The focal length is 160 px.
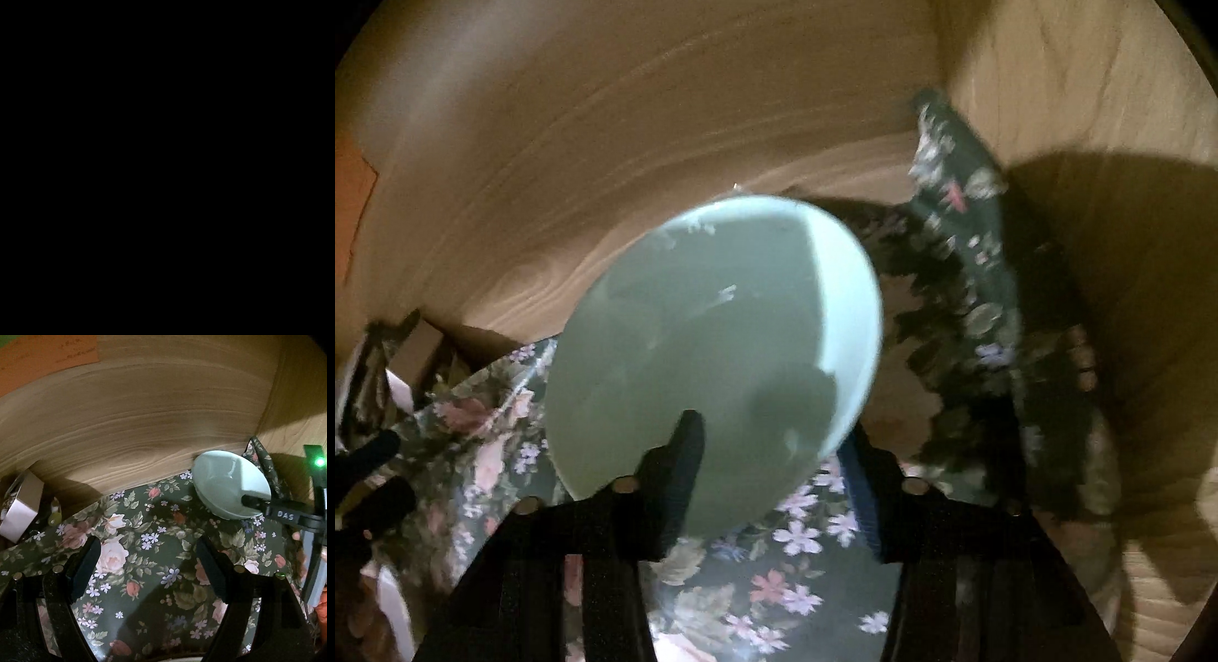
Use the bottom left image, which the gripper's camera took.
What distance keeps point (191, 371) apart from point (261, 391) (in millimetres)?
172

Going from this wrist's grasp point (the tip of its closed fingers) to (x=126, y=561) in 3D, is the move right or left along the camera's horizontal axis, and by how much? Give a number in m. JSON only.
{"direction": "left", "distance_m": 0.034}

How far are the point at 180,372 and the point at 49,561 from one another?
1.029 ft

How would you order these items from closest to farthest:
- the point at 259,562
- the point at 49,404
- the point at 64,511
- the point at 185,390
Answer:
1. the point at 49,404
2. the point at 185,390
3. the point at 259,562
4. the point at 64,511

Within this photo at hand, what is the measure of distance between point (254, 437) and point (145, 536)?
0.306 m

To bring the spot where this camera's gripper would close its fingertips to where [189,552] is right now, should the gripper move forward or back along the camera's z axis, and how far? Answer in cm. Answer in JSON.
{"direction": "forward", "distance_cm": 7.1}

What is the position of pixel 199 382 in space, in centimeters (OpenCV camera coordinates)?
(5.4, -15.7, 16.4)

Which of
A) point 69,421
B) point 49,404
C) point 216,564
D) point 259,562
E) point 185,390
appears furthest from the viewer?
point 259,562

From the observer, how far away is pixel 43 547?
5.34 inches

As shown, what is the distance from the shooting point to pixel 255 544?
0.213 metres

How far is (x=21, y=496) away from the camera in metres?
0.113

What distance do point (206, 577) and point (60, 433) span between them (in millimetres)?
261

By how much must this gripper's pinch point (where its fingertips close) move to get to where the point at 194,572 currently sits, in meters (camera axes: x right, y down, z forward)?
(0.055, 0.064, 0.055)

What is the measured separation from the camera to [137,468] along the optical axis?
24.7 centimetres

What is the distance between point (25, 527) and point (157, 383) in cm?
23.4

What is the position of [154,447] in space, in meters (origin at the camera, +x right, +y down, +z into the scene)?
(-0.013, -0.079, 0.229)

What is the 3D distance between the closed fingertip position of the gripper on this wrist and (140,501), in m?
0.128

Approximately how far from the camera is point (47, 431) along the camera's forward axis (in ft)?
0.426

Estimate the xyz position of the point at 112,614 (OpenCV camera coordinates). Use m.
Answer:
(-0.059, 0.142, 0.141)

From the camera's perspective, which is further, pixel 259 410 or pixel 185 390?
pixel 259 410

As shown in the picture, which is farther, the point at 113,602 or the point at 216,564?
the point at 113,602

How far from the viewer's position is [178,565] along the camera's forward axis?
0.190 metres

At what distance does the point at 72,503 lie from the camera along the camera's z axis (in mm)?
233

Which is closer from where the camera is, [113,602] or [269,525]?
[113,602]

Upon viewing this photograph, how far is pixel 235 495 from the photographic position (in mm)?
273

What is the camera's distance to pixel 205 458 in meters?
0.257

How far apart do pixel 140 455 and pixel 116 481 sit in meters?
0.059
